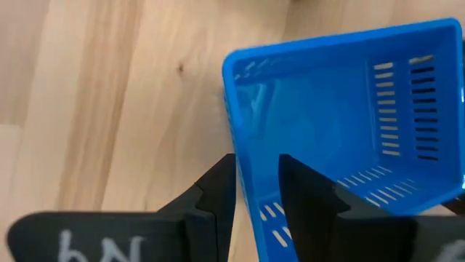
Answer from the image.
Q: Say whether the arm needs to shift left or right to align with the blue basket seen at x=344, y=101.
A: right
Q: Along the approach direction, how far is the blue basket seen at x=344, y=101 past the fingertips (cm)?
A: 9.2 centimeters
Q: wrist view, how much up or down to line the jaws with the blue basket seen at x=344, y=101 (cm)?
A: up 1.1 centimeters
